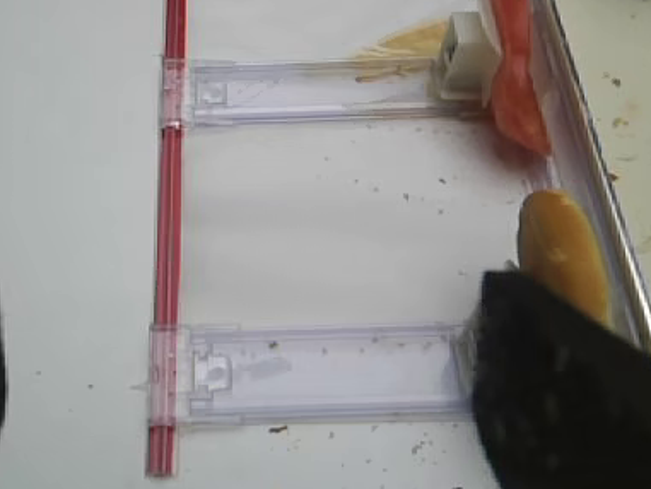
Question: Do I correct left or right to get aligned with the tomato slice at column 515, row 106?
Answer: right

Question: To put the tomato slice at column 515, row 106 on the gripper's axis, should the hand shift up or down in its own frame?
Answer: down

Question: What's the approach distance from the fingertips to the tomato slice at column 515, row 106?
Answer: 23.3cm

